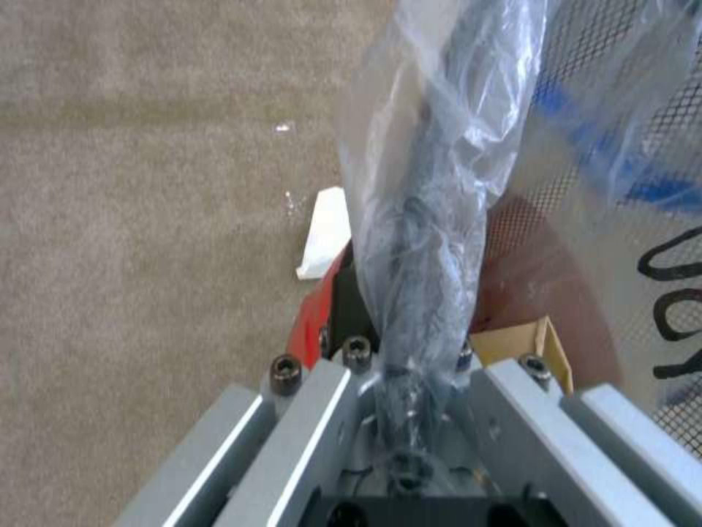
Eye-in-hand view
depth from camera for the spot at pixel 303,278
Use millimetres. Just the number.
557

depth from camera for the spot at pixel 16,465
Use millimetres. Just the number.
417

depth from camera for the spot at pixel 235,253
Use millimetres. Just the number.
550

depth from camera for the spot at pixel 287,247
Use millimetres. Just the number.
573

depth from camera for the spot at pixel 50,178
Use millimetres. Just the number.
522

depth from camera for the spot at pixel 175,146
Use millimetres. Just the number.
582

